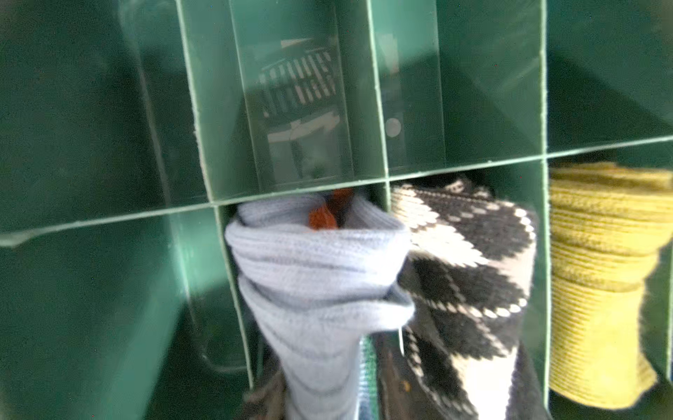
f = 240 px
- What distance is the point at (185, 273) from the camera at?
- 14.8 centimetres from the camera.
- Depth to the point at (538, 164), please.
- Estimated at 8.8 centimetres.
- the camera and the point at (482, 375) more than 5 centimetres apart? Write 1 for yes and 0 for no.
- 1
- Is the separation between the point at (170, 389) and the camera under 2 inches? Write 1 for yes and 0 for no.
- 0
